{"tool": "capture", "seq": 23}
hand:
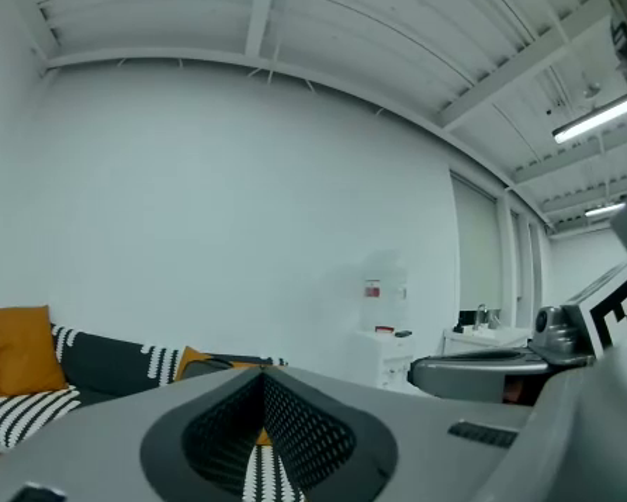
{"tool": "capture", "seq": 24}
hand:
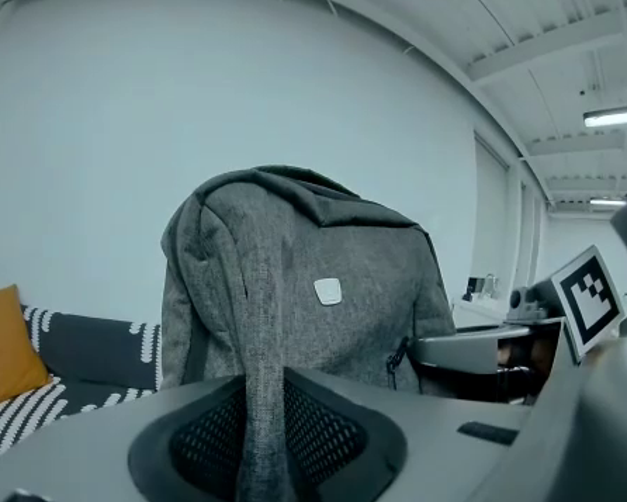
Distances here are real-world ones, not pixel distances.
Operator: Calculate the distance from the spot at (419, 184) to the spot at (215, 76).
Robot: 1399 millimeters.
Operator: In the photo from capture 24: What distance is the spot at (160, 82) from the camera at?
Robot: 684 millimeters.
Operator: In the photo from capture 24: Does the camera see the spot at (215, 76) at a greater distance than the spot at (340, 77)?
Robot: No.
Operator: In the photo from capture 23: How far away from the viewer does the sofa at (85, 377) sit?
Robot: 612 millimeters.
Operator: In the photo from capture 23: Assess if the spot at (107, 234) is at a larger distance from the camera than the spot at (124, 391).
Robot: Yes.
